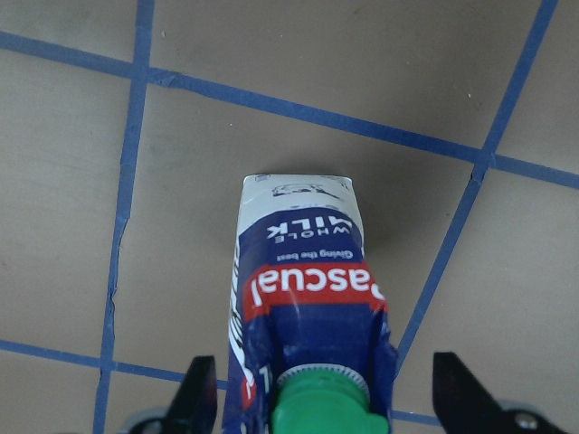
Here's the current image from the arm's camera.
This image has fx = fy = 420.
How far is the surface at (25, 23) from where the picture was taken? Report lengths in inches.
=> 9.9 inches, roughly.
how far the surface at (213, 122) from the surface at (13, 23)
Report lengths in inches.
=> roughly 5.2 inches
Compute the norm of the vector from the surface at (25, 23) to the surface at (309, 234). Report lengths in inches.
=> Somewhere around 9.0 inches.
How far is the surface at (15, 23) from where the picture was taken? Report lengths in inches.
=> The camera is 9.9 inches from the surface at (15, 23).
